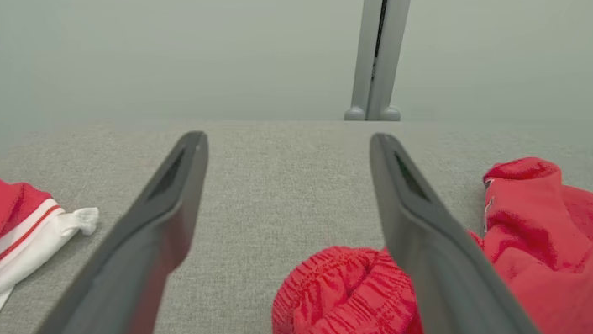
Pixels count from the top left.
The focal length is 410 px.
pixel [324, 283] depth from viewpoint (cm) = 19.4
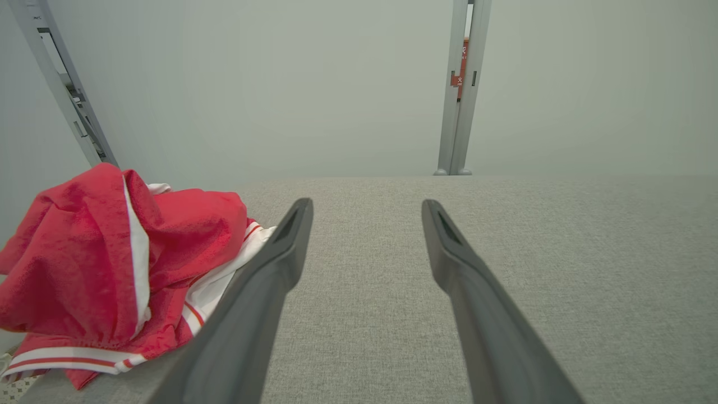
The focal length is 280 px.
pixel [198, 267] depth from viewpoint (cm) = 24.4
